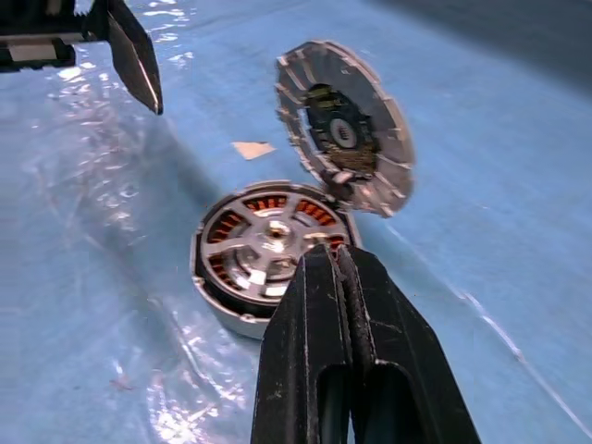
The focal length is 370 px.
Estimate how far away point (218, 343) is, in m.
0.198
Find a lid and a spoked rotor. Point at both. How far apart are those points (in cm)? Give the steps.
Lid: at (347, 125), depth ≈ 17.3 cm
Spoked rotor: at (270, 240), depth ≈ 19.5 cm
Difference across the image ≈ 6.7 cm
Depth difference = 19.5 − 17.3 = 2.2 cm
Distance = √(difference across the image² + depth difference²) = √(6.7² + 2.2²) = 7.1 cm
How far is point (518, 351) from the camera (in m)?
0.193
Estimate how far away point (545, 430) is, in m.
0.171
